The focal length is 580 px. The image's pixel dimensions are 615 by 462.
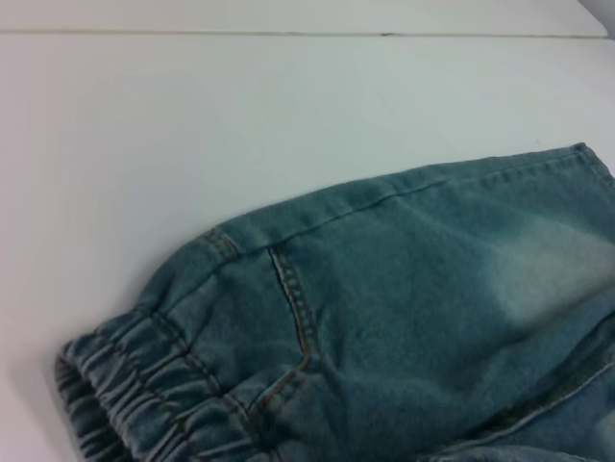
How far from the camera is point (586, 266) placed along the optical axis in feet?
1.430

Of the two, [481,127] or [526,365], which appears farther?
[481,127]

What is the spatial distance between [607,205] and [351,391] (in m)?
0.365

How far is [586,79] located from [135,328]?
62.4 cm

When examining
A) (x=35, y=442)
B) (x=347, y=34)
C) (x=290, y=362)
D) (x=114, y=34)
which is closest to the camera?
(x=35, y=442)

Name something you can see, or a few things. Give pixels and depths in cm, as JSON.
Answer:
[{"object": "waist", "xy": [135, 386], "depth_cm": 22.7}]

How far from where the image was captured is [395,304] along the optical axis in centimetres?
32.9

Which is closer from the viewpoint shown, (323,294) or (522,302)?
(323,294)

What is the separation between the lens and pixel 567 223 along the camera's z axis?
0.463 meters

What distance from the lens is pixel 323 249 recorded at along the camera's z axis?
0.328m

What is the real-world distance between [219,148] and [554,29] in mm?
565

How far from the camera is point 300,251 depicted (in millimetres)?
319

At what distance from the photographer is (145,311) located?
25.3 centimetres

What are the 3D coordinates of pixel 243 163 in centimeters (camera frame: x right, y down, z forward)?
(-3.4, -4.2, 35.0)

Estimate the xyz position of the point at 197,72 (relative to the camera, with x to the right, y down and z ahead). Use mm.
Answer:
(-67, -105, 383)

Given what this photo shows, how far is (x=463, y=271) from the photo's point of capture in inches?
14.58

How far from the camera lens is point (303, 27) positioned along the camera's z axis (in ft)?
1.556

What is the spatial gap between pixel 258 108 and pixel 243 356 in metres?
0.188
